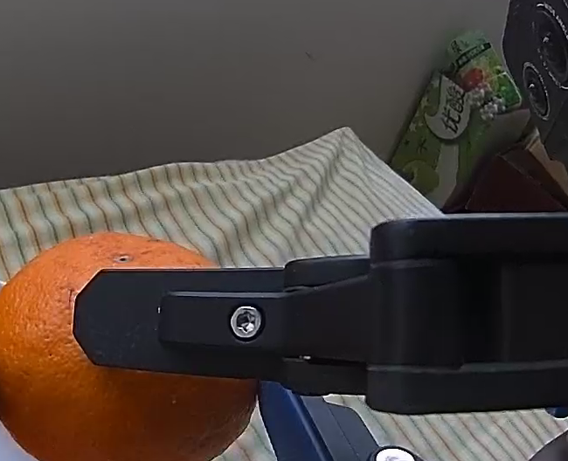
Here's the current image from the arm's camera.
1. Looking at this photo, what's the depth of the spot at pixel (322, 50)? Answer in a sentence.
Measured from the camera, the spot at pixel (322, 50) is 568 millimetres away.
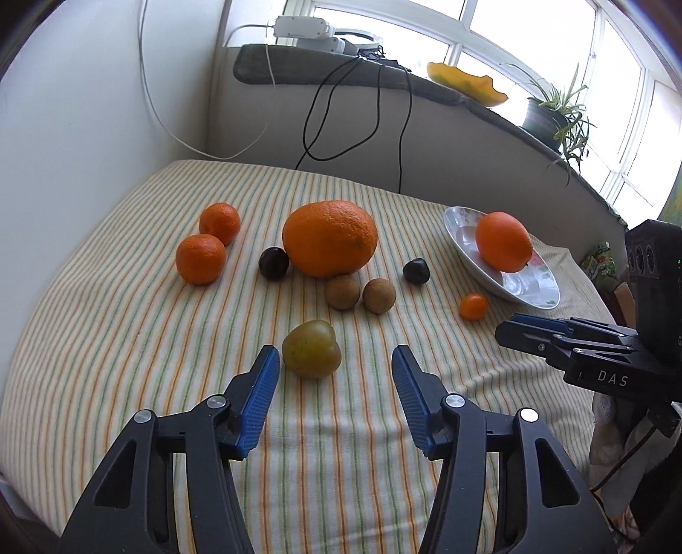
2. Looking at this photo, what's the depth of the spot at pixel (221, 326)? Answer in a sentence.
Measured from the camera, the spot at pixel (221, 326) is 157 millimetres away.
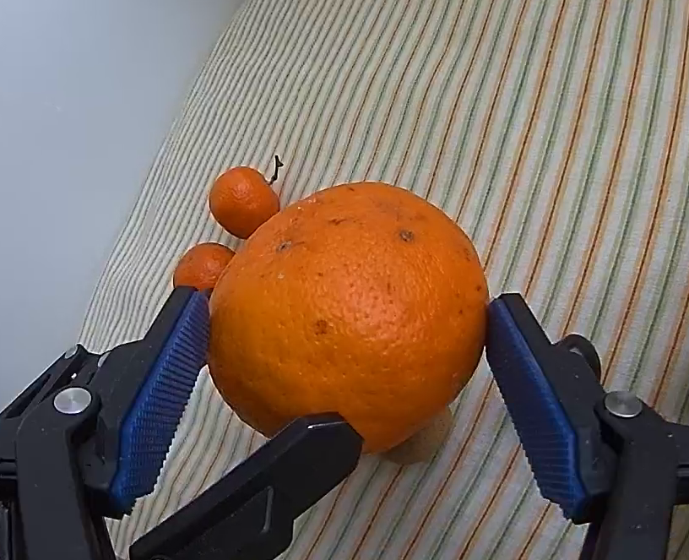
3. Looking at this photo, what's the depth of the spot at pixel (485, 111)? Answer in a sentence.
Measured from the camera, the spot at pixel (485, 111) is 201 millimetres away.
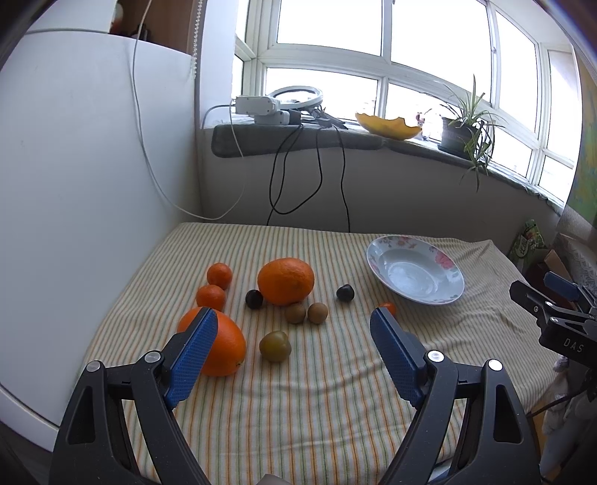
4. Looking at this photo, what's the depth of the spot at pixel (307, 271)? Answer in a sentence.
Measured from the camera, the spot at pixel (307, 271) is 283 millimetres away.
